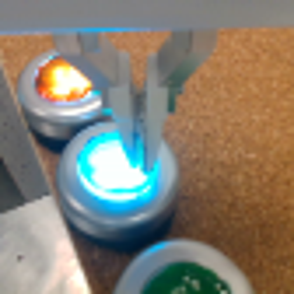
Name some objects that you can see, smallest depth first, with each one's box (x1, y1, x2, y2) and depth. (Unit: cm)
1. round silver push light: [116, 238, 252, 294]; 16.7 cm
2. round silver push light: [56, 122, 178, 245]; 18.5 cm
3. round silver push light: [18, 52, 102, 140]; 22.1 cm

